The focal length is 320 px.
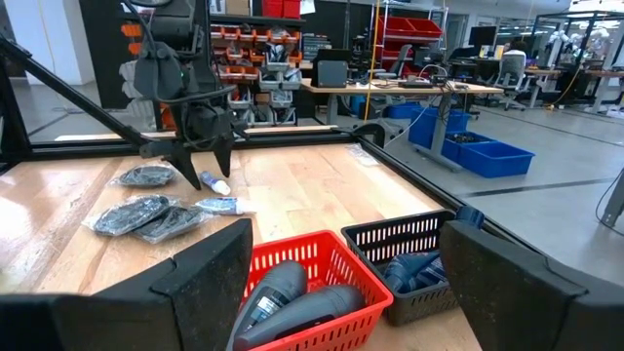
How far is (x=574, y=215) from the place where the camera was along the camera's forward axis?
2284 millimetres

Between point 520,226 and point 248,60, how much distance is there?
7.255 ft

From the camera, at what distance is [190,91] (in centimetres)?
47.6

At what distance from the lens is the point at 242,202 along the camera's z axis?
481 millimetres

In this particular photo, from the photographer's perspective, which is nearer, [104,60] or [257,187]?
[257,187]

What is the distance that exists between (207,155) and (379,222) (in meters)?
0.46

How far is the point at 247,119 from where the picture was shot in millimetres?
2297

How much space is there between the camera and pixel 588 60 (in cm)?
491.9

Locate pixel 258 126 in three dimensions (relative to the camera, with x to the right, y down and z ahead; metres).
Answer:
(-0.398, -0.370, 2.299)

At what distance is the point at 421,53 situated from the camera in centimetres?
403.4

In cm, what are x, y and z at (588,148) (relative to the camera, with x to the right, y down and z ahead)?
(338.4, -34.7, 382.0)

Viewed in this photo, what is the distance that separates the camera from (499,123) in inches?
189.24

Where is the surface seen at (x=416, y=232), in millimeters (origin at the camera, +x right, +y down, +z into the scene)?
(124, 67, 375)

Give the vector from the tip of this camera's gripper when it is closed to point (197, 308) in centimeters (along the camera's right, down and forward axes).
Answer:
(-3.5, 1.0, -4.2)

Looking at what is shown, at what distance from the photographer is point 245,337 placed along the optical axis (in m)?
0.23

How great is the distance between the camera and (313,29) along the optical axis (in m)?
4.69

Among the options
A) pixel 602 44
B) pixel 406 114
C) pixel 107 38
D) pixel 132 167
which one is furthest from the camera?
pixel 602 44

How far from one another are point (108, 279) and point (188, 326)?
336 mm

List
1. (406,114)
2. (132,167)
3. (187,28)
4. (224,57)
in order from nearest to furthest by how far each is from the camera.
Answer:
(187,28) → (132,167) → (224,57) → (406,114)

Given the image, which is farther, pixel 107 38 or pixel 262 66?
pixel 107 38

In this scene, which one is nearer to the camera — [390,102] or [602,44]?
[390,102]

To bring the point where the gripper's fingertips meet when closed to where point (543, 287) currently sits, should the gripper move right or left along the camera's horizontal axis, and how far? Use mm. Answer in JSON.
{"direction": "right", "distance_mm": 35}

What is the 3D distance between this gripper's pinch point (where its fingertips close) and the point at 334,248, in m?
0.22

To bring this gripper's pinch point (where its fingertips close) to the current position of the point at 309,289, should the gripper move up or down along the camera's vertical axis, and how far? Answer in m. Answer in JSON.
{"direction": "down", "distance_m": 0.095}

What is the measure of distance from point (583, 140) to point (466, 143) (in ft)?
7.50

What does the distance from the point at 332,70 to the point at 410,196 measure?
6.240 feet

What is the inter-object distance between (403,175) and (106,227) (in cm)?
49.4
